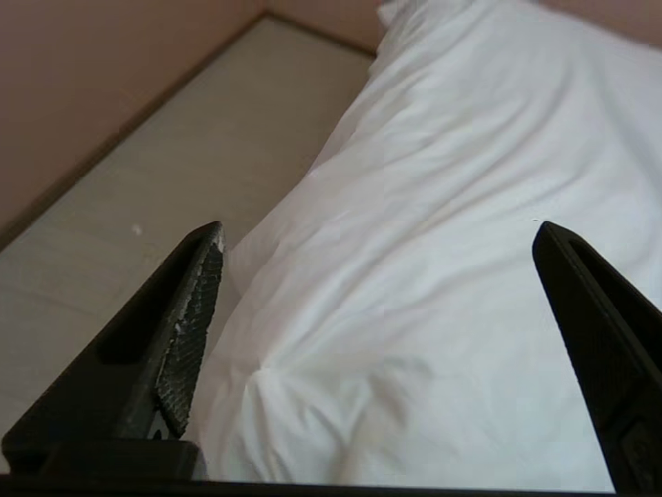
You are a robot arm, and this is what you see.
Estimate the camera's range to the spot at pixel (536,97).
Approx. 29.2 inches

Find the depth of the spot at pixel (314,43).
Approx. 87.0 inches

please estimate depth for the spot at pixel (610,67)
Approx. 42.3 inches

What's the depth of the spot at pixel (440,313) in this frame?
Approx. 14.3 inches

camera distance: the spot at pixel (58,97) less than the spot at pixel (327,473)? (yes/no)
No

